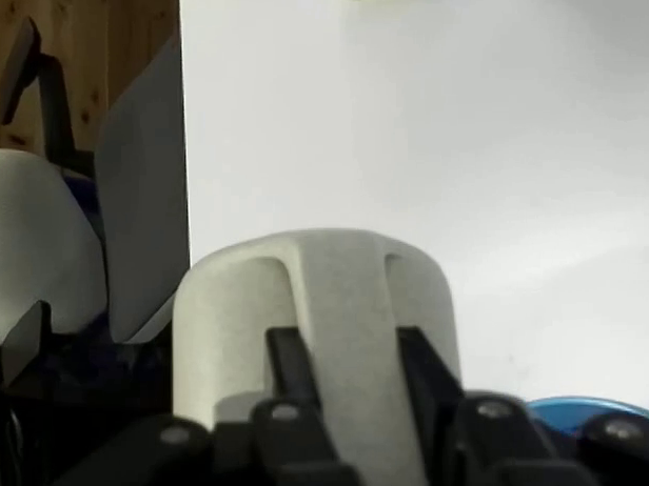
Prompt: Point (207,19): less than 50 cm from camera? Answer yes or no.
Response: No

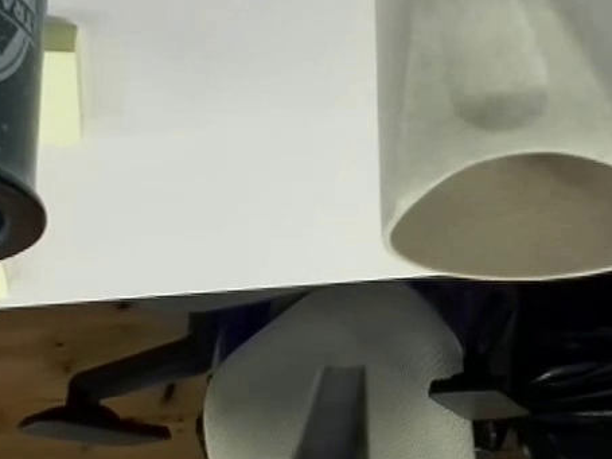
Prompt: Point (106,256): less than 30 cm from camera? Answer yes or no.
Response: No

